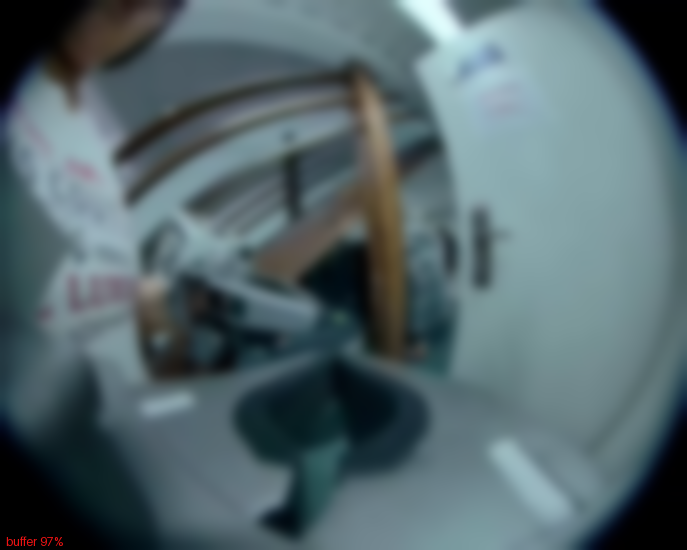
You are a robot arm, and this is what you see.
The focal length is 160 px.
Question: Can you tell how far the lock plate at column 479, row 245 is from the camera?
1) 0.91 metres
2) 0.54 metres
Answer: 2

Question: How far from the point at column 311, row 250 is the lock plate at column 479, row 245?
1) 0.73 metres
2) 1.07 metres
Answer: 1

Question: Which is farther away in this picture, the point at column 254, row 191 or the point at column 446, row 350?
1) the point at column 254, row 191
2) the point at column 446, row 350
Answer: 1

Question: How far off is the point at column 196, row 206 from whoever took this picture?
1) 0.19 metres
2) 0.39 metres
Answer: 2

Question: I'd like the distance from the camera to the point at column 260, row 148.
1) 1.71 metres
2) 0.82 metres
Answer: 1

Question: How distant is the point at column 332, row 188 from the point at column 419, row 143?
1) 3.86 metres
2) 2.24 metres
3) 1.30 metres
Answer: 3

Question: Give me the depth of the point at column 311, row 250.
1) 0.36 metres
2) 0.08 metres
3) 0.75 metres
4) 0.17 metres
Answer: 3

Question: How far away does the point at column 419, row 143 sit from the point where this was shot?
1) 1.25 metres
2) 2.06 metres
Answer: 1

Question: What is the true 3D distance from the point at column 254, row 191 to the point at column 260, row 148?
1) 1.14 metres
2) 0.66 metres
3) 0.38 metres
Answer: 2

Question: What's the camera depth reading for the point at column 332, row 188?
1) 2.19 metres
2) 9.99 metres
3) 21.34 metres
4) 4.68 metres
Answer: 1

